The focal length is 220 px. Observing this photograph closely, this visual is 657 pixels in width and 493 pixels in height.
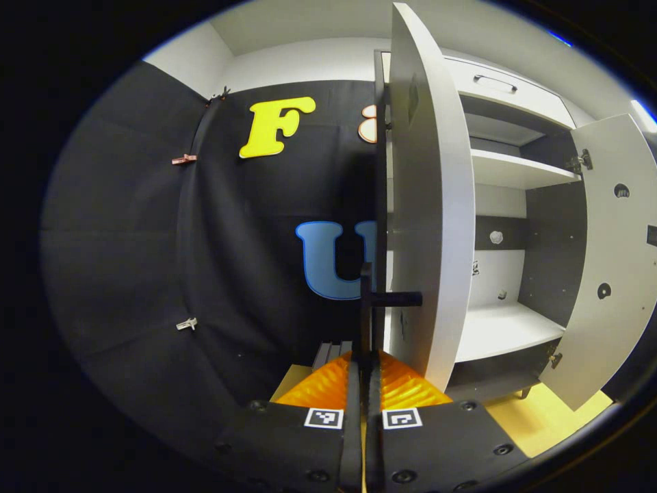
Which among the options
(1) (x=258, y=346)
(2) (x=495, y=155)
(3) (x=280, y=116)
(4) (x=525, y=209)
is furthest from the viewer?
(1) (x=258, y=346)

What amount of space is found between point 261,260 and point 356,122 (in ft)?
2.275

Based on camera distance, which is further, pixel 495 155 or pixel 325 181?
pixel 325 181

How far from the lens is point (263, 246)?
791 mm

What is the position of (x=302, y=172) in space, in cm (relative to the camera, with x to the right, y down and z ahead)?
(-10.0, -30.3, 75.2)

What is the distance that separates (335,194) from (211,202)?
0.485 m

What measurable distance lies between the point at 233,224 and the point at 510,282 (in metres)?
1.029

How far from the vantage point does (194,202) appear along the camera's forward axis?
743 millimetres

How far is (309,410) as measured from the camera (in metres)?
0.064

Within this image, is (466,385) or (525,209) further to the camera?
(525,209)

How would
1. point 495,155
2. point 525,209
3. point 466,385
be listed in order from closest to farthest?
point 495,155, point 466,385, point 525,209

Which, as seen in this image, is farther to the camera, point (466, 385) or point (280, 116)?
point (280, 116)

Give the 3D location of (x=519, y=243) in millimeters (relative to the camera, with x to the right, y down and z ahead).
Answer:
(629, -14, 527)

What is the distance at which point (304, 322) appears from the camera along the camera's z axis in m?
0.822

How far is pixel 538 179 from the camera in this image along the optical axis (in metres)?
0.344

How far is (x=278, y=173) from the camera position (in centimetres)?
75.9

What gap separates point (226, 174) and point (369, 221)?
0.597 metres

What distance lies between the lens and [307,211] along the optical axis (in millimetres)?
764

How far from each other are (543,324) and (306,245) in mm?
826

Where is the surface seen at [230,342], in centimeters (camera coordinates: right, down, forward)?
(-45.6, 47.1, 82.6)

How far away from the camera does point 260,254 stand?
2.596 feet

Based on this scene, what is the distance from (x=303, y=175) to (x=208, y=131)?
54.1cm

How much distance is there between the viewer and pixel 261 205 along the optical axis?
77.6cm
